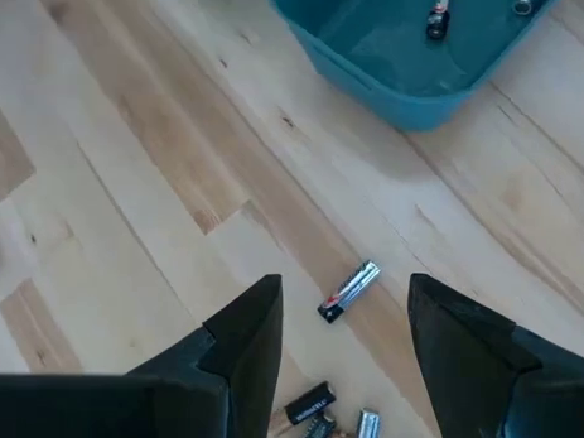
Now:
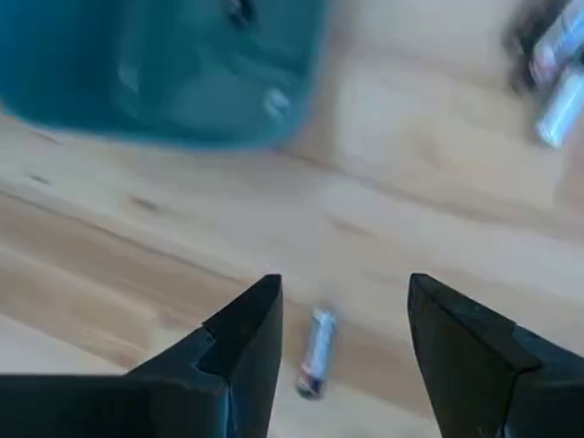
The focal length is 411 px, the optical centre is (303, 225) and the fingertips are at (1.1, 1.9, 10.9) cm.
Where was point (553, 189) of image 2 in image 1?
out of view
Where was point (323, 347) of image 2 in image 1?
[358, 286]
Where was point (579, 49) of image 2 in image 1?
out of view
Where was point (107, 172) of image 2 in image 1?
[273, 82]
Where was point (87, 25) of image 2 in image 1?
out of view
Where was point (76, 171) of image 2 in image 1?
[251, 69]
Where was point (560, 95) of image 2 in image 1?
out of view
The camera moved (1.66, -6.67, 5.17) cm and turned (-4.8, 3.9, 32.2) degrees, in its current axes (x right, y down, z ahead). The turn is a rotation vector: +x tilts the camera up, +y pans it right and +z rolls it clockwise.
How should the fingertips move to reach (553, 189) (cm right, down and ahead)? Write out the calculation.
Match in image 1: out of view, so can't triangulate
Depth ~ 21.1 cm
Right of the camera ~ 13.0 cm
Down from the camera ~ -1.9 cm
Offset = (right, down, depth) - fingertips = (13.0, -1.9, 21.1) - (1.1, 1.9, 10.9) = (11.9, -3.8, 10.2) cm
Between the fingers? no
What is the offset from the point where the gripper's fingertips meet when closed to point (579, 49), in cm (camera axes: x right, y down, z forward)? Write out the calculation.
Match in image 1: out of view, so can't triangulate
Depth ~ 19.8 cm
Right of the camera ~ 13.5 cm
Down from the camera ~ -8.6 cm
Offset = (right, down, depth) - fingertips = (13.5, -8.6, 19.8) - (1.1, 1.9, 10.9) = (12.4, -10.5, 8.9) cm
Between the fingers? no
